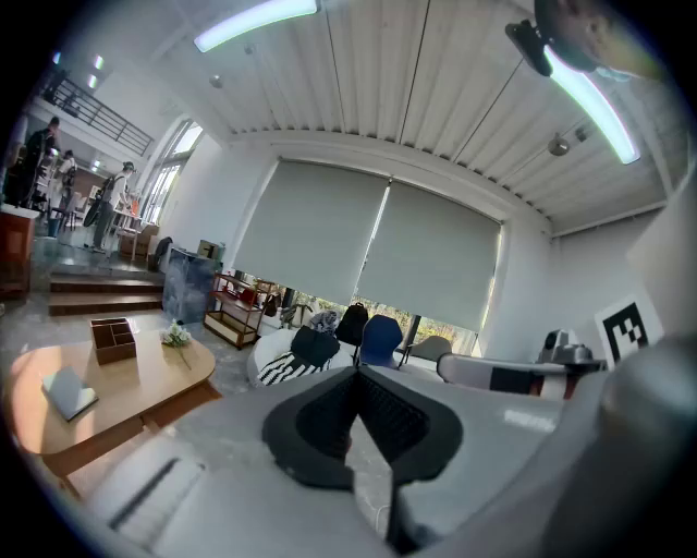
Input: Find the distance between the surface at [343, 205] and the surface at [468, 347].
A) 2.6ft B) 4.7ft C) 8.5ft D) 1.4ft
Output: C) 8.5ft
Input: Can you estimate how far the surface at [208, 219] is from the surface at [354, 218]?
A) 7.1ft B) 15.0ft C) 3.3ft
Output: A) 7.1ft
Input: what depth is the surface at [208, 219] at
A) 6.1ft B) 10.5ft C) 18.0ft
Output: A) 6.1ft
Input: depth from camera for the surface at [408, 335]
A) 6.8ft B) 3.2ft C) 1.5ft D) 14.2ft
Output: A) 6.8ft
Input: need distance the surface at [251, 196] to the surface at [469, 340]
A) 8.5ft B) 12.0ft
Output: B) 12.0ft
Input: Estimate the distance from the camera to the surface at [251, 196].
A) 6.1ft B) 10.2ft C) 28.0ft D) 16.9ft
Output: A) 6.1ft
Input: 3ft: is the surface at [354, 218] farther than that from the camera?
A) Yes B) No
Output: A) Yes
